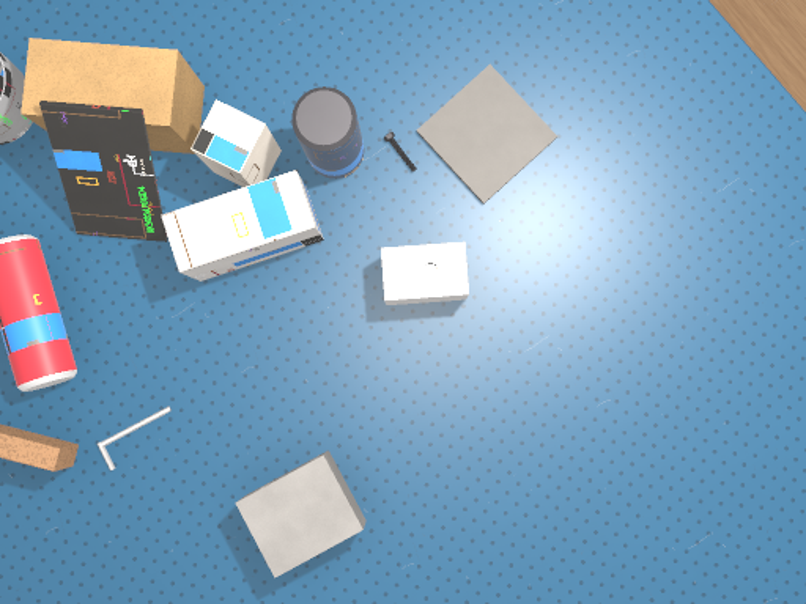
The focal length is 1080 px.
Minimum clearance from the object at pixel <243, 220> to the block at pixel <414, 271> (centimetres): 5.7
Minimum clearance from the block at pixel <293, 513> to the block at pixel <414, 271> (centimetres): 14.3
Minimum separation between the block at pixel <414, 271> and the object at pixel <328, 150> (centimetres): 8.1
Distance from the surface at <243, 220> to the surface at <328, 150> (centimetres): 9.9
